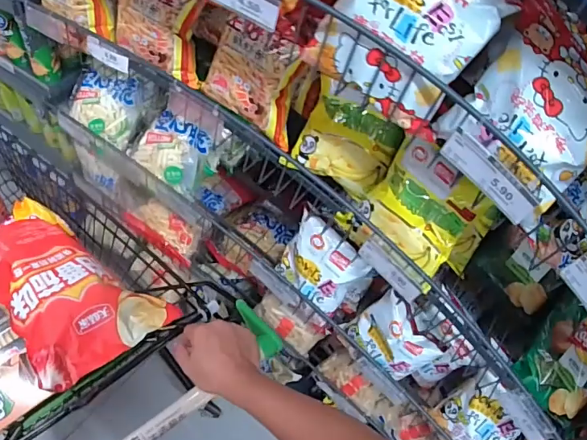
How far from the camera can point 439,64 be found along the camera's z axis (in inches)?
17.57

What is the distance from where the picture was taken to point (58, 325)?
72.7cm

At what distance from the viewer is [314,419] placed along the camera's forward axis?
1.545ft

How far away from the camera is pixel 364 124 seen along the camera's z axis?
72.5 centimetres

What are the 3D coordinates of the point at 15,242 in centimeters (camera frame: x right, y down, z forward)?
(-51.7, 2.8, 82.9)

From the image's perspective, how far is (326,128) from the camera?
0.735m

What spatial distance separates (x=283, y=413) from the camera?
499 mm

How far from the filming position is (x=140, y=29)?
75.8 cm

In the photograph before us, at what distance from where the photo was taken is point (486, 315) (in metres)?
1.000

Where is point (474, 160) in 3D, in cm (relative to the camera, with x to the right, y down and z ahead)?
(18.3, -6.6, 46.7)

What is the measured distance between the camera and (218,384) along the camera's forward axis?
0.567 metres
